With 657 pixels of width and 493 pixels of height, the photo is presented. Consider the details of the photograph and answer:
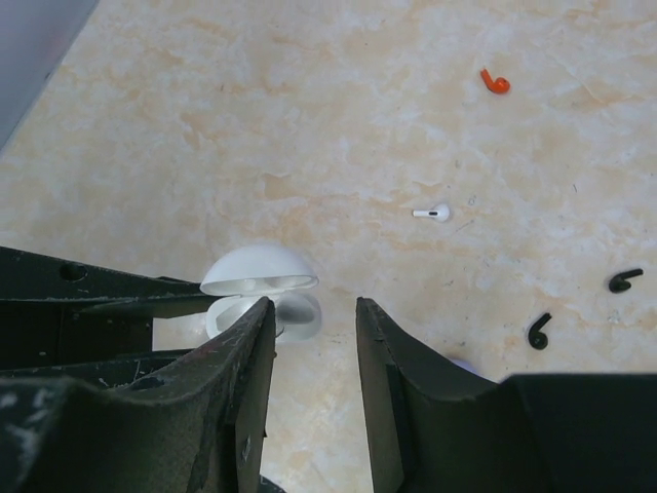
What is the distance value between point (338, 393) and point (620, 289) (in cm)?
25.6

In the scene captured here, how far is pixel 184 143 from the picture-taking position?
43.4cm

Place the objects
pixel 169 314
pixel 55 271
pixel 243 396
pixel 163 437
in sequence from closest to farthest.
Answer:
1. pixel 163 437
2. pixel 243 396
3. pixel 55 271
4. pixel 169 314

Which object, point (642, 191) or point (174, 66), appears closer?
point (642, 191)

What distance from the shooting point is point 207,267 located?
0.403 metres

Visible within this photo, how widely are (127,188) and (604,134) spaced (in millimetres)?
479

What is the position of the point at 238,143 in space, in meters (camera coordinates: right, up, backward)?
(-0.094, 0.112, -0.423)

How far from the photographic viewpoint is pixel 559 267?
0.351 meters

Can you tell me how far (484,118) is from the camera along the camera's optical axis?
38.8cm

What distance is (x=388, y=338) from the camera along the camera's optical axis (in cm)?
10.1

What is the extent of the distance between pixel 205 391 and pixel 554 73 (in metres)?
0.444

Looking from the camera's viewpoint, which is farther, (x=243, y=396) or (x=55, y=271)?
(x=55, y=271)

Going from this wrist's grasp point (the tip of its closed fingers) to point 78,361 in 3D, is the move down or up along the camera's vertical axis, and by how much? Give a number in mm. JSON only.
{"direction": "down", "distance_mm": 29}

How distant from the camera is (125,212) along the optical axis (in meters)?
0.430

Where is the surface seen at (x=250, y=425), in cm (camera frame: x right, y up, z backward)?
(-1.8, -4.1, -9.3)

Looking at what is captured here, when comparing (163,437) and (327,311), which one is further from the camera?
(327,311)

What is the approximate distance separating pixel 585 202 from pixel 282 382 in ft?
1.048

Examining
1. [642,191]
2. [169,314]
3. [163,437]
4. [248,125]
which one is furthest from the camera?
[248,125]

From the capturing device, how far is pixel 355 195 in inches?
15.47

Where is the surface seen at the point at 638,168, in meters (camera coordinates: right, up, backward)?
(0.278, 0.073, -0.357)

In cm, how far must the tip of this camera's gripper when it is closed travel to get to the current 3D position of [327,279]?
23.3

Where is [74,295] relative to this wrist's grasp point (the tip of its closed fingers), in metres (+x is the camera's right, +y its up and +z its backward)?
(-0.095, 0.003, -0.005)

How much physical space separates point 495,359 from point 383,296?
4.34 inches

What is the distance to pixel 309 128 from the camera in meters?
0.414

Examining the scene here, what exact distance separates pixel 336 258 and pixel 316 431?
0.158 meters

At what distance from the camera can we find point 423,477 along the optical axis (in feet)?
0.209

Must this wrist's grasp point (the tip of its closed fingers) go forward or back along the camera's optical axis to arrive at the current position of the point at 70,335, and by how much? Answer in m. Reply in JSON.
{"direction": "forward", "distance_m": 0.025}
